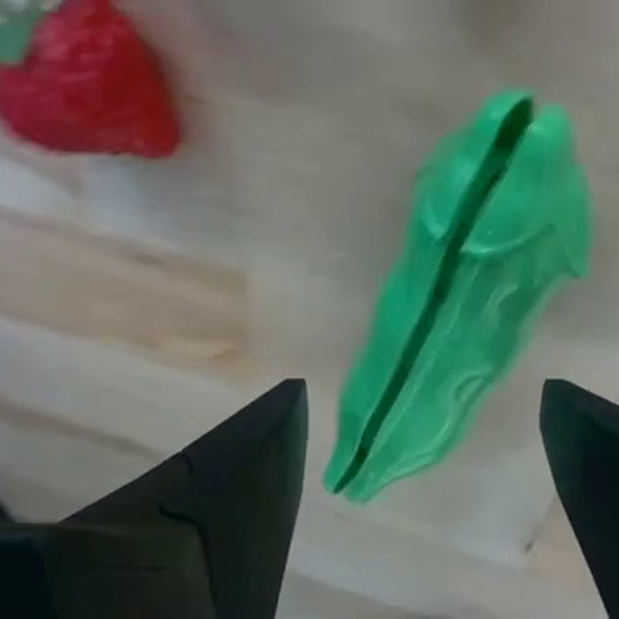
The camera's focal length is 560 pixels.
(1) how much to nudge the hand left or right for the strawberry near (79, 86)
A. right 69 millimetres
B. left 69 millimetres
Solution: B
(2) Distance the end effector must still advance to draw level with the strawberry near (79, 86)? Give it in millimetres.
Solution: 17 millimetres.
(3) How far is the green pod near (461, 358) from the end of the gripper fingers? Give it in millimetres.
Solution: 11 millimetres.
